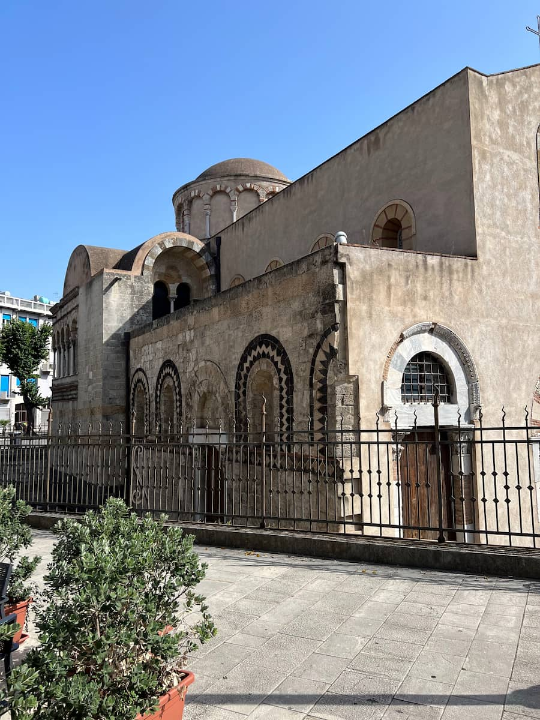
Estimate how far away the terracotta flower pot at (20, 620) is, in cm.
361.1
